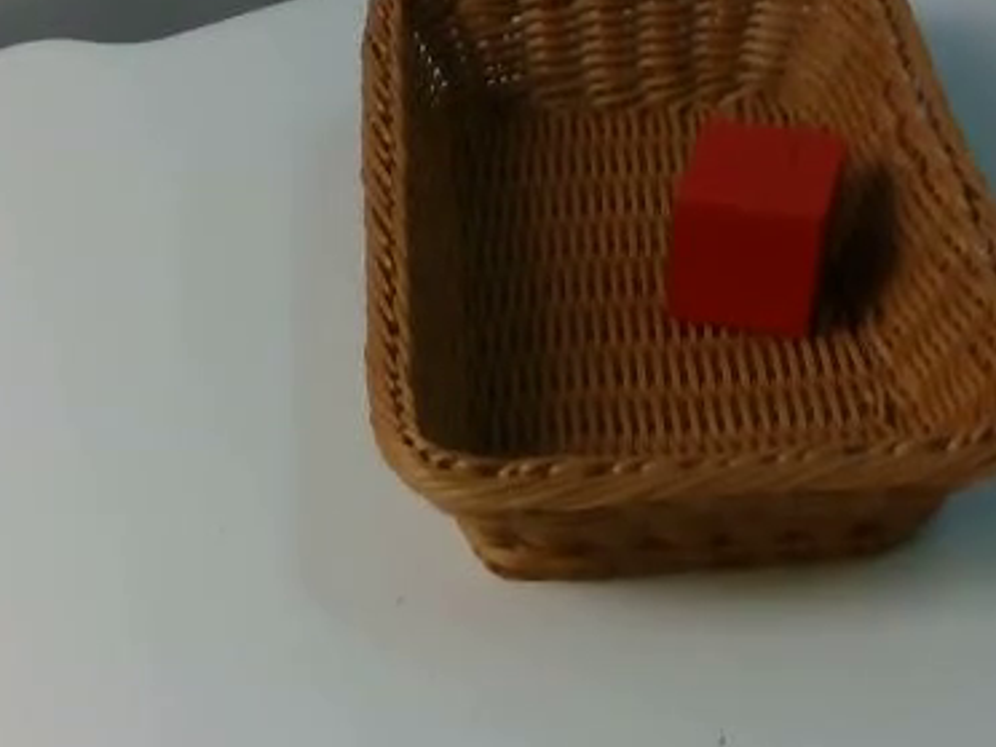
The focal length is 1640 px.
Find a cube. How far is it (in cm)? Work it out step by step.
Location: (759, 223)
Opposite edges: (729, 326), (770, 127)
Apparent size = √((770 - 729)² + (326 - 127)²) = 203 px
True size ≈ 7.1 cm
Distance from the camera = focal length × true size / apparent size = 1640 × 7.1 / 203 = 57.4 cm
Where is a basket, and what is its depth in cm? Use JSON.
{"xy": [381, 244], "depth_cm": 54.2}
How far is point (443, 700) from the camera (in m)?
0.499
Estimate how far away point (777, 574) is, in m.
0.524
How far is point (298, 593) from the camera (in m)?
0.532
